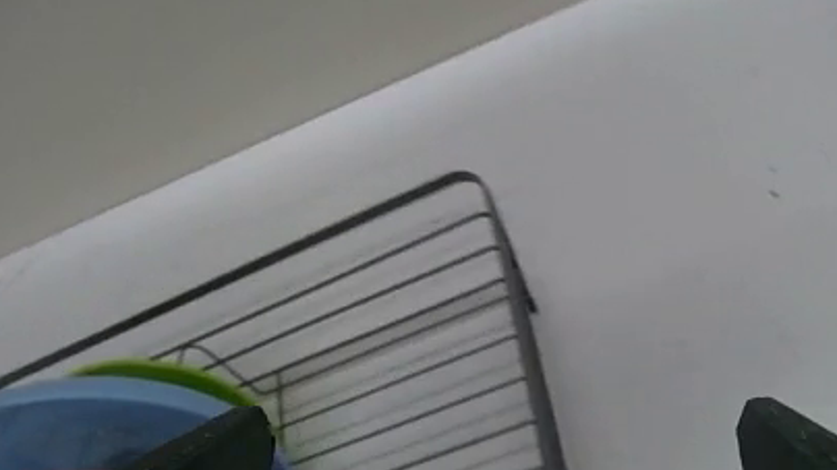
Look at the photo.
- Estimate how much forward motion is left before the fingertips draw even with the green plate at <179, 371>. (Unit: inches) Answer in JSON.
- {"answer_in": 8.0}
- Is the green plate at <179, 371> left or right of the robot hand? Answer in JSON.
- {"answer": "left"}
